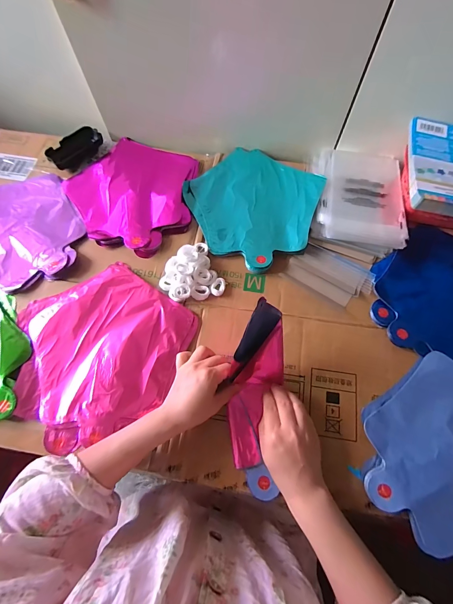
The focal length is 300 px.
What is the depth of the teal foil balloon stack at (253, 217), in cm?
52.5
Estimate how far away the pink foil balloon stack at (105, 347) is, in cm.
43.3
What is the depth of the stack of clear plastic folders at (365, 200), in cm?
54.0
